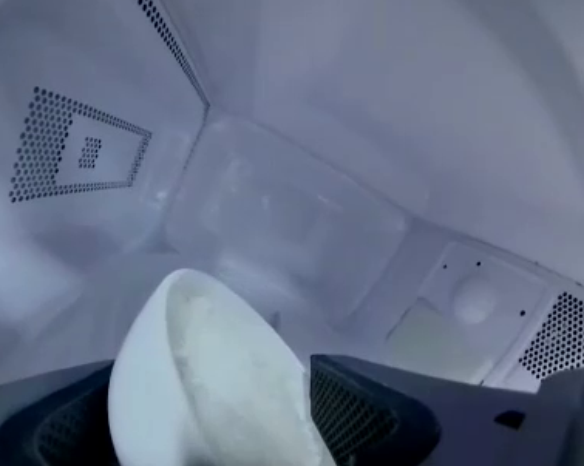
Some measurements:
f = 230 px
**Question:** how far away is the spot at pixel (365, 201) from the spot at pixel (300, 196)
Use cm. Round it. Leave out the unit.
**Answer:** 7

**Question:** What's the depth to the spot at pixel (300, 196)? Use cm. Round it. Leave out the unit.
**Answer:** 26

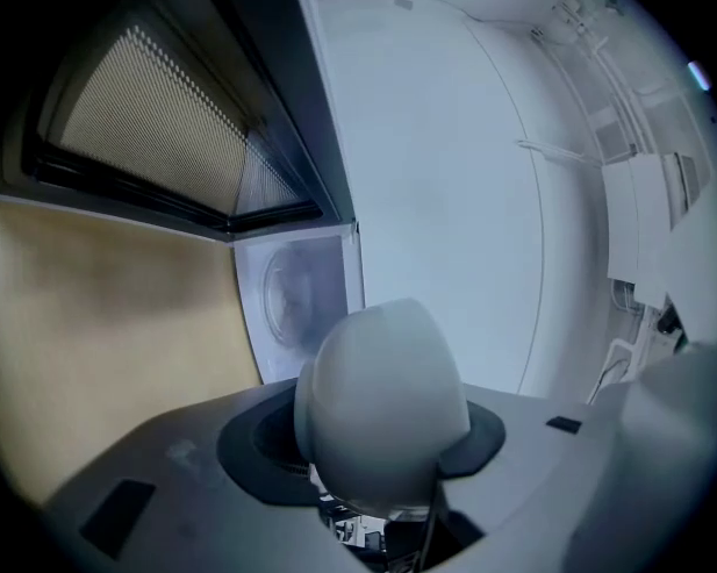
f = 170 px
**Question:** how far away is the spot at pixel (274, 373) from the spot at pixel (334, 157)
Use cm. Round it. Leave out the unit.
**Answer:** 38

**Question:** What's the depth to the spot at pixel (324, 207)? Use cm. Round it. Leave out the unit.
**Answer:** 18

